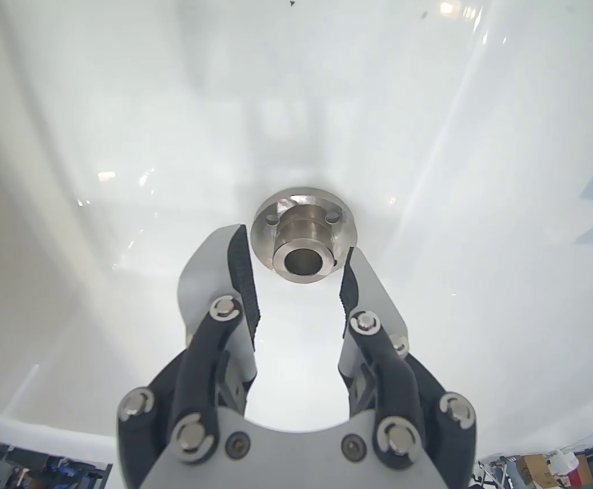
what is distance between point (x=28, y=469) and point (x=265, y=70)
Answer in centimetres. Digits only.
388.7
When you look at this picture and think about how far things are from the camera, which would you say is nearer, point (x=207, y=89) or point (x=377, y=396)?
point (x=377, y=396)
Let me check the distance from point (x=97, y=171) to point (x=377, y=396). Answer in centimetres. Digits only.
15.0
